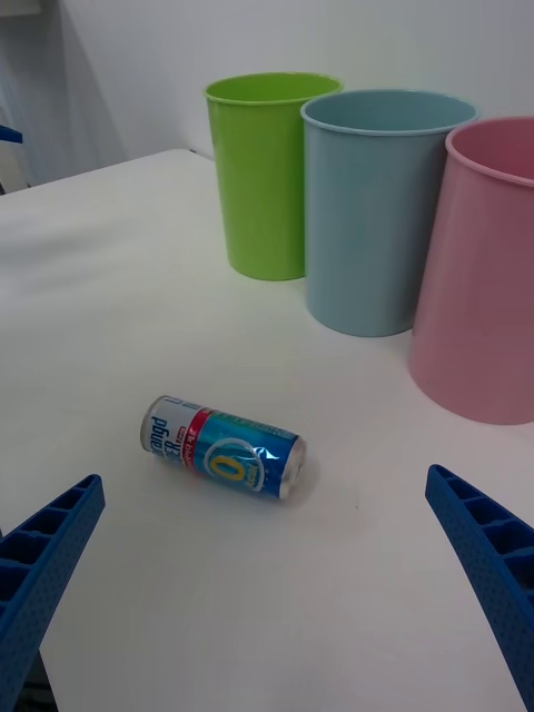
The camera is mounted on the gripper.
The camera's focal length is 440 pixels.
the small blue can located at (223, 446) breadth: 5.5 centimetres
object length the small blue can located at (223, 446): 13.7 centimetres
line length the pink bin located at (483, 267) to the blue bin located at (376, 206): 12.0 centimetres
